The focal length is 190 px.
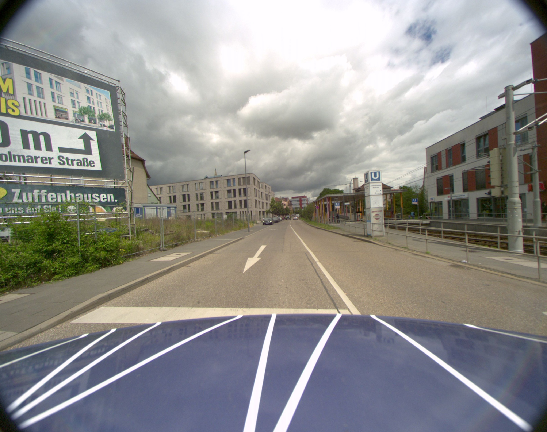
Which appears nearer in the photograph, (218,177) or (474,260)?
(474,260)

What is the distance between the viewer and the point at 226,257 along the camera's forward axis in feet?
26.5

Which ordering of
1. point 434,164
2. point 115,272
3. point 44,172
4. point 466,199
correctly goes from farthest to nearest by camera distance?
1. point 434,164
2. point 466,199
3. point 44,172
4. point 115,272

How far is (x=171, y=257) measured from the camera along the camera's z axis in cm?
796

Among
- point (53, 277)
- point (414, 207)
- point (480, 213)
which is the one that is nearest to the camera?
point (53, 277)

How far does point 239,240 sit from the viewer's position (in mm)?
12883

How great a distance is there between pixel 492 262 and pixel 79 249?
13253mm

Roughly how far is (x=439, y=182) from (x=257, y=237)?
33276 mm

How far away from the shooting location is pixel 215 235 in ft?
50.0

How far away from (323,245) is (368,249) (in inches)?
91.0

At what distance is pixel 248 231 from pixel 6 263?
18.3m

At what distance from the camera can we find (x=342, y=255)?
26.6 feet

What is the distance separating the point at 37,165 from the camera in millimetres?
6533

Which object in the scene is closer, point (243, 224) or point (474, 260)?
point (474, 260)

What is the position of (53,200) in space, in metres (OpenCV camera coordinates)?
(-7.79, -0.62, 6.78)

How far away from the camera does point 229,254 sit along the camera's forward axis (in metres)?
8.70

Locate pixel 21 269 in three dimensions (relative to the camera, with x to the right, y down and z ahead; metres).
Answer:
(-5.65, 1.14, 4.29)

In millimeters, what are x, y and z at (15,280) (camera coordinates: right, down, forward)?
(-5691, 1357, 4222)

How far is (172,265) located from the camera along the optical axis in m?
6.56

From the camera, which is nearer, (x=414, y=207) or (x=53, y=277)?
(x=53, y=277)

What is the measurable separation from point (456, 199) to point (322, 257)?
1251 inches

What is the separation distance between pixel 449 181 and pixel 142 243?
38804mm

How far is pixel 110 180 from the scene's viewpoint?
7.95m
